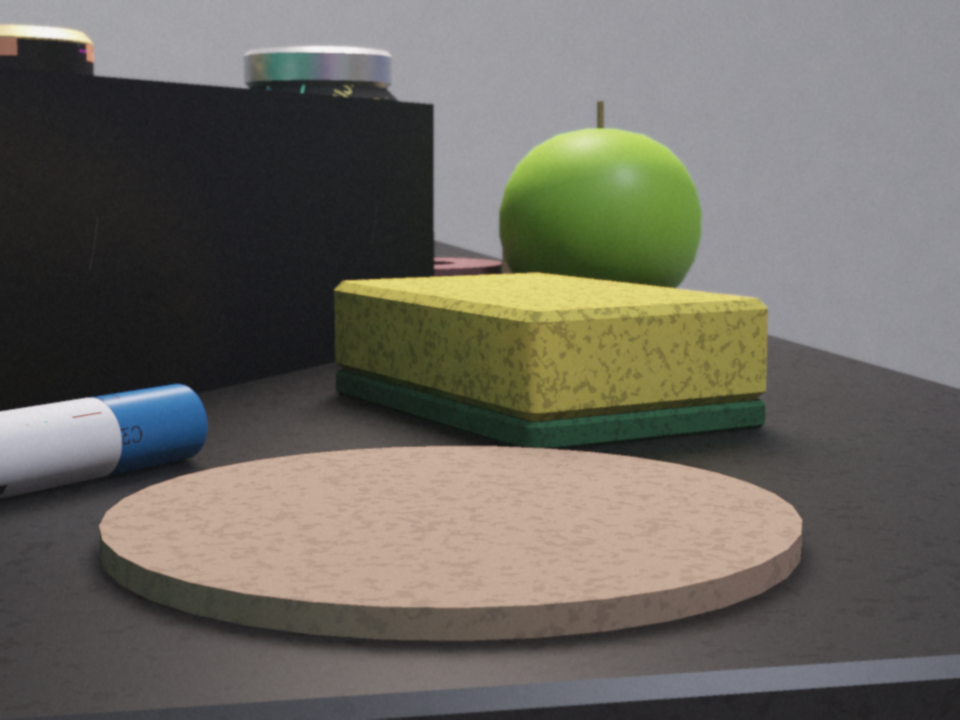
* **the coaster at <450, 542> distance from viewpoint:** 8 in.
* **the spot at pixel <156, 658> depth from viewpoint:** 7 in.
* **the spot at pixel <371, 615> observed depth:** 7 in.
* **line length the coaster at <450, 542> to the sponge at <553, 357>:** 4 in.
